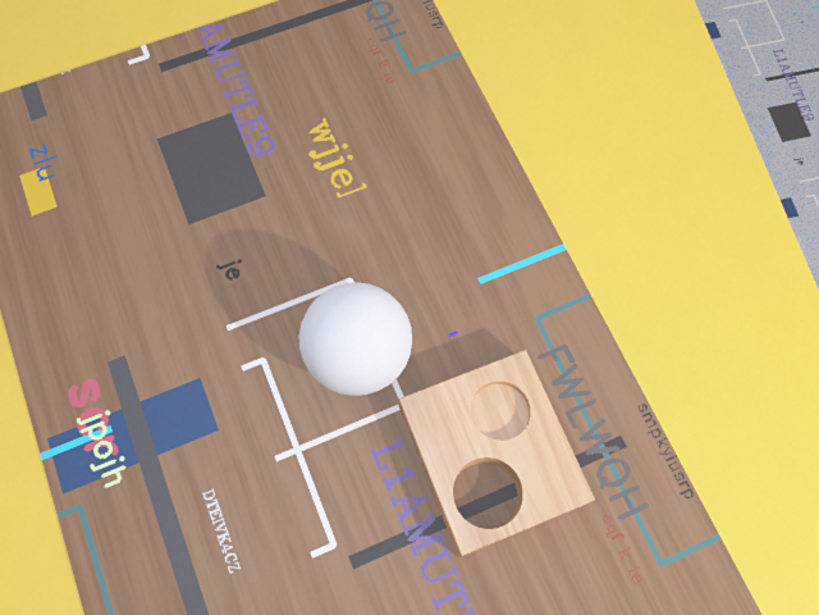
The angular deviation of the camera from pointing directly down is 19 degrees.
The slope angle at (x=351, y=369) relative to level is 49 degrees.
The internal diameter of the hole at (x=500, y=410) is 1.4 in.
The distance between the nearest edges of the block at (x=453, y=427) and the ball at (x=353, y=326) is 0.4 in.
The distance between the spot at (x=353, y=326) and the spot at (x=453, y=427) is 3.4 in.
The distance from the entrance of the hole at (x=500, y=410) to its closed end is 0.3 in.
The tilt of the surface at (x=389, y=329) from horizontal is 39 degrees.
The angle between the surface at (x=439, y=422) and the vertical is 90 degrees.
